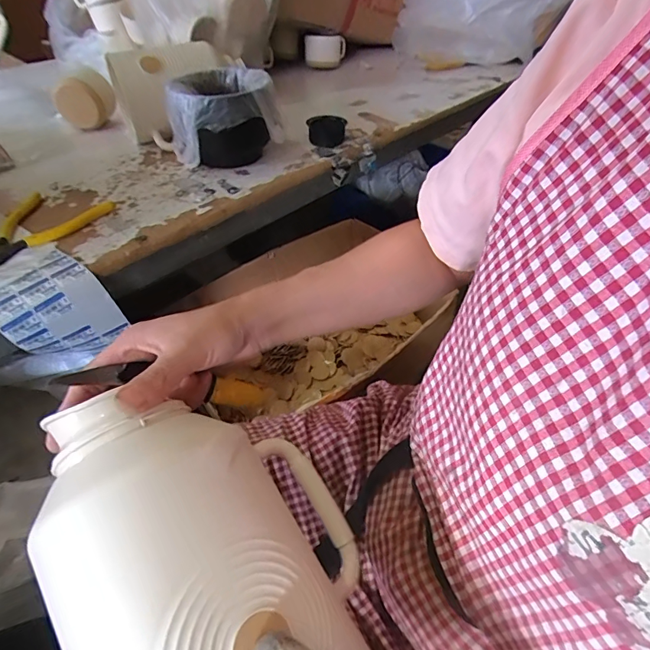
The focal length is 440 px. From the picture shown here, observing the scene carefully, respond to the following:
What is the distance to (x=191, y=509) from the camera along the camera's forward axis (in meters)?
0.224

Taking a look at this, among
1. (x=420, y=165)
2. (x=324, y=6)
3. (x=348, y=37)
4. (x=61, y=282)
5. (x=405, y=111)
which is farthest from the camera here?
(x=420, y=165)

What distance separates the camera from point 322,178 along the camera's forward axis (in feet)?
2.317

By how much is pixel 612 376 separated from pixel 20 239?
0.615 meters

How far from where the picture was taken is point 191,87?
0.664 meters

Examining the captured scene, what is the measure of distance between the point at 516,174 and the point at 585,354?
0.117 metres

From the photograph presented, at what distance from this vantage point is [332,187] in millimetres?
738

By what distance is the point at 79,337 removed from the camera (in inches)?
20.05

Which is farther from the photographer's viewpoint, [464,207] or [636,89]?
[464,207]

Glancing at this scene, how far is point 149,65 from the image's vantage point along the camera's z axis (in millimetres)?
681

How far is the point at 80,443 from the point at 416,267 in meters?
0.294

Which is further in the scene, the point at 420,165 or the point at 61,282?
the point at 420,165

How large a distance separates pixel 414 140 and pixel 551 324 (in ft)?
2.478

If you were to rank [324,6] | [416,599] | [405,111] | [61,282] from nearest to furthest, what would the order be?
[416,599]
[61,282]
[405,111]
[324,6]

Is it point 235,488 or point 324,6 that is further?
point 324,6

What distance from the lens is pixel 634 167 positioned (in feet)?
0.599

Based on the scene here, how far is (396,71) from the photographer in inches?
44.17

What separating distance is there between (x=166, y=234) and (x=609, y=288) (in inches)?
19.76

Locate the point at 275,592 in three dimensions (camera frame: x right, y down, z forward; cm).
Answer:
(-2.6, 14.0, 22.8)

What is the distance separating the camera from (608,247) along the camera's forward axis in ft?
0.618

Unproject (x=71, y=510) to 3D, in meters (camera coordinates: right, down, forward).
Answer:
(-0.125, 0.092, 0.216)

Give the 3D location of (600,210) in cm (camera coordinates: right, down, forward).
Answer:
(12.0, -5.0, 19.1)

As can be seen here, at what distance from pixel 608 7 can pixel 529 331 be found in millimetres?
170
